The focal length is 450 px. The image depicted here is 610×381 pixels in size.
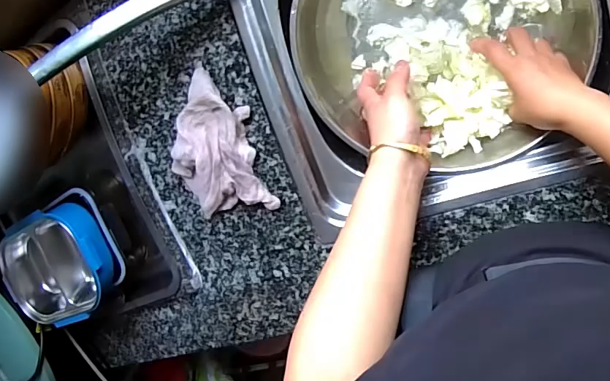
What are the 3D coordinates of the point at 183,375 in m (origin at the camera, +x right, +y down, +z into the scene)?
(-0.406, 0.529, 1.267)

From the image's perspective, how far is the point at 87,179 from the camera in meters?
0.59

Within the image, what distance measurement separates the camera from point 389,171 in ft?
1.29

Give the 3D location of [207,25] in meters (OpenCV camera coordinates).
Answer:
(-0.115, -0.174, 0.456)

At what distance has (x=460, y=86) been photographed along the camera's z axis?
45.4 centimetres

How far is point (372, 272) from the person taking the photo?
35.6 centimetres

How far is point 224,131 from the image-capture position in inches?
18.59

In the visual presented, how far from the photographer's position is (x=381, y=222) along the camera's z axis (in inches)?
14.97

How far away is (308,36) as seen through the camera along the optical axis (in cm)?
48.1

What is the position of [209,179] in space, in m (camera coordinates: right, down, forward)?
(-0.107, -0.013, 0.491)

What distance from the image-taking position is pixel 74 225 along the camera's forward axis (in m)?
0.49

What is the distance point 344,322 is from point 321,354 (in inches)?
1.23

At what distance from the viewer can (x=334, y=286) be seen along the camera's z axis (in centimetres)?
36.7
